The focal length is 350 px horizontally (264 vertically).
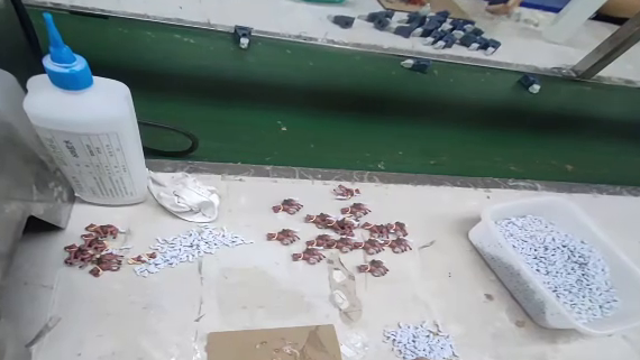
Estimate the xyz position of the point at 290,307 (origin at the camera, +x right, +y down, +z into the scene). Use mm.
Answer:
(-26, 165, 323)

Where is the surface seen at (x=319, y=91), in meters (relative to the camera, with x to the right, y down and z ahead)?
(-0.007, -0.175, 0.665)

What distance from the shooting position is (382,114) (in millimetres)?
679

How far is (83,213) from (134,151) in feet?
0.375

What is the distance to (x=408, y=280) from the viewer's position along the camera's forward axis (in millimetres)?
400

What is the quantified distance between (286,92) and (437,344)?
0.522m

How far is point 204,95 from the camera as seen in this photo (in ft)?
1.852

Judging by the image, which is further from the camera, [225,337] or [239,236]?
[239,236]

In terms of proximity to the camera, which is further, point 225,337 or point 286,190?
point 286,190

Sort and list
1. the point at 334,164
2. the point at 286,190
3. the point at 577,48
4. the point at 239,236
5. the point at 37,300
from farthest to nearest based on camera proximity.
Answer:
the point at 577,48 > the point at 334,164 > the point at 286,190 > the point at 239,236 > the point at 37,300

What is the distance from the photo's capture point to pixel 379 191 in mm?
495

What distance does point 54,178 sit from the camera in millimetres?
296

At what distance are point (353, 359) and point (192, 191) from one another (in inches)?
10.93

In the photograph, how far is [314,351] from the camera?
289 millimetres

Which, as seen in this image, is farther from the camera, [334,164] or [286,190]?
[334,164]

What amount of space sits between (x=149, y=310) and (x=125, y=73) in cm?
45.4

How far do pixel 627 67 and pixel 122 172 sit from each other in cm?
124.8

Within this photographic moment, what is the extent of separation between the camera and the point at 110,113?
0.866 feet

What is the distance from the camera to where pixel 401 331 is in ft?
1.108

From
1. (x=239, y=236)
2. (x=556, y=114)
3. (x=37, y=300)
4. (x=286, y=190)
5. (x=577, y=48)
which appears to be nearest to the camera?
(x=37, y=300)

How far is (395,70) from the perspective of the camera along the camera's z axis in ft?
2.603

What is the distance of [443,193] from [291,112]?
0.898ft

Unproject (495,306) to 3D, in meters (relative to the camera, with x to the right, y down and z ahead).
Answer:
(0.208, 0.194, 0.408)
